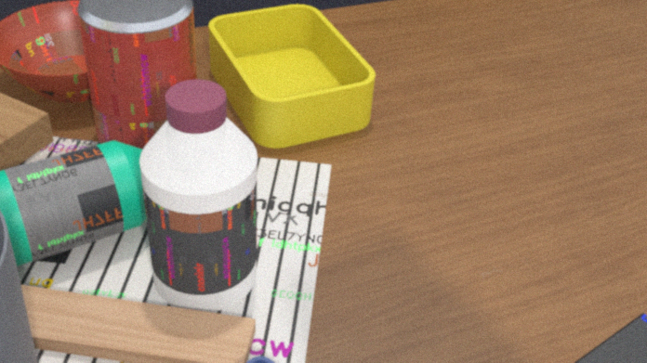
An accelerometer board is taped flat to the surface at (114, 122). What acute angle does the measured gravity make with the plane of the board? 0°
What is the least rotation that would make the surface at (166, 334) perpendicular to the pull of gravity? 0°
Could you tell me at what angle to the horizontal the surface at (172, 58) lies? 90°
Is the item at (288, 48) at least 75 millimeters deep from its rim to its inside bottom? No
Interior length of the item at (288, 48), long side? 128 millimeters
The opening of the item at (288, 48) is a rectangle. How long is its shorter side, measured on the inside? 90 millimeters
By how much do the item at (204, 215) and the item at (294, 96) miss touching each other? 100 millimeters
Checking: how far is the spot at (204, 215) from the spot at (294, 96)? 173 millimeters
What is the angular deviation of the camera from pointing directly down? 50°
